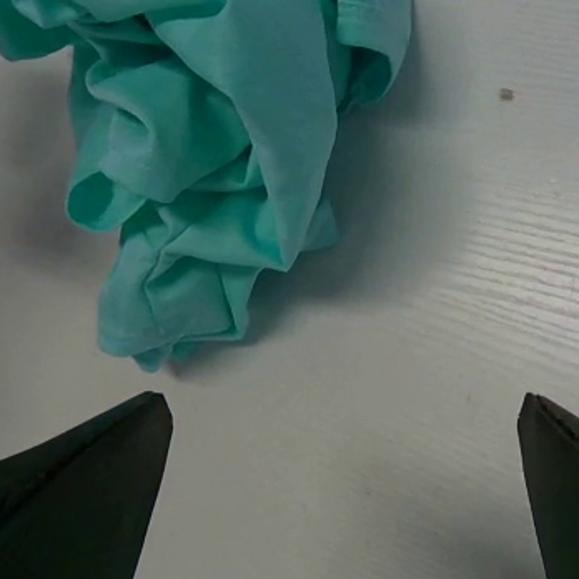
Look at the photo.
> Ignoring left-right and up-down, how far ahead of the fingers along the tool axis is the cloth at x=225, y=42? (in centimeters)
~10.0 centimeters
> Can you confirm the jaws are lined up with the cloth at x=225, y=42 to within 3.2 centimeters?
No
